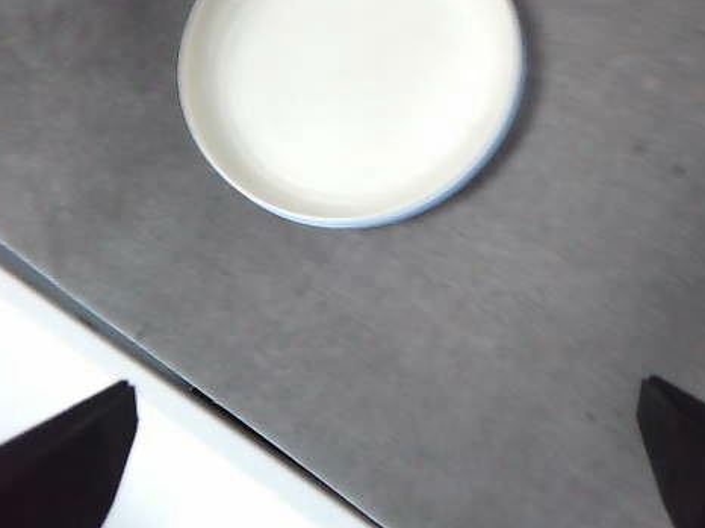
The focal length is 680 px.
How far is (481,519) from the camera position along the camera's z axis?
1.186ft

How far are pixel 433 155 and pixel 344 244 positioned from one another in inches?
2.98

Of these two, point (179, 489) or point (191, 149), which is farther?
point (191, 149)

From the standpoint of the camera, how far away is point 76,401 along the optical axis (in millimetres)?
427

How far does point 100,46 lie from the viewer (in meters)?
0.480

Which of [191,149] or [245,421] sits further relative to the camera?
[191,149]

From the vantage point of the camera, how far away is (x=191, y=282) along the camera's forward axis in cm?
42.7

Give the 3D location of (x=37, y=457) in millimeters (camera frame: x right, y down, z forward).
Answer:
(-43, 26, 97)

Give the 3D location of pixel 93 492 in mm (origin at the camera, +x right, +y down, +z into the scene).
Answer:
(-40, 36, 111)

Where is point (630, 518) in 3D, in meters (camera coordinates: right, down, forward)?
(0.141, 0.129, 0.346)

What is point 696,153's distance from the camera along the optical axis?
37.5 centimetres

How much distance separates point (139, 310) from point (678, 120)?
13.37 inches

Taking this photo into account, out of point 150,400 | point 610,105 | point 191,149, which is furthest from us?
point 191,149

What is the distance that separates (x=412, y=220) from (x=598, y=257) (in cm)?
10.8

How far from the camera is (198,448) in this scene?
1.325 feet

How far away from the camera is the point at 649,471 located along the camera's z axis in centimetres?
34.8

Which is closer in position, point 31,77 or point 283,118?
point 283,118

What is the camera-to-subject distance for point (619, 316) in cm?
36.6

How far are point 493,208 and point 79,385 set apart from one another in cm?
27.2

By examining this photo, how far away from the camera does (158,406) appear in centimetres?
41.5

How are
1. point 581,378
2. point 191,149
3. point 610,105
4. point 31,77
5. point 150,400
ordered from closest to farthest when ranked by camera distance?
point 581,378
point 610,105
point 150,400
point 191,149
point 31,77

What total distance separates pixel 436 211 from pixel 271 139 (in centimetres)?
11.2

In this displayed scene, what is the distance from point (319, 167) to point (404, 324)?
108 mm
